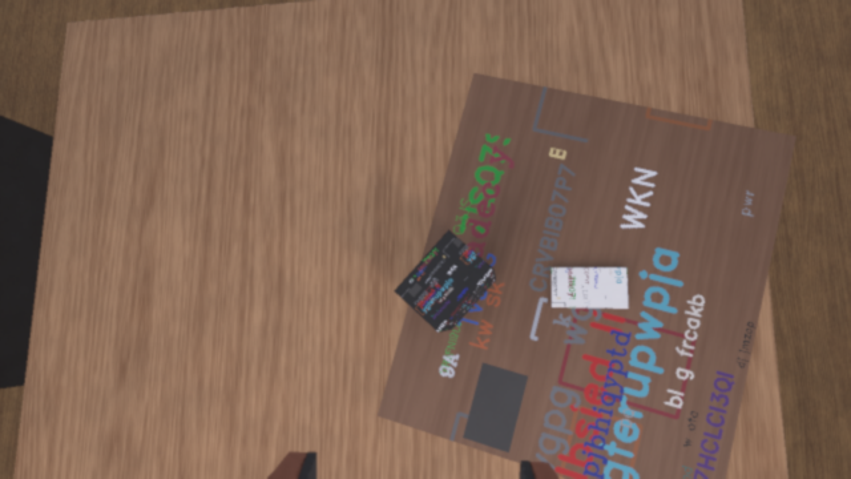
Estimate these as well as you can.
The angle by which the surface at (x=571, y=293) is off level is 0 degrees.
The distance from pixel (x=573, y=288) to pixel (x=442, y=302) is 0.151 meters.
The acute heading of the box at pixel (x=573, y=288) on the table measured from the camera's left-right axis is 1 degree.
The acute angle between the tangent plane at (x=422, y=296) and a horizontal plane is 0 degrees.
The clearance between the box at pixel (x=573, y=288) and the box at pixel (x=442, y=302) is 0.051 meters.
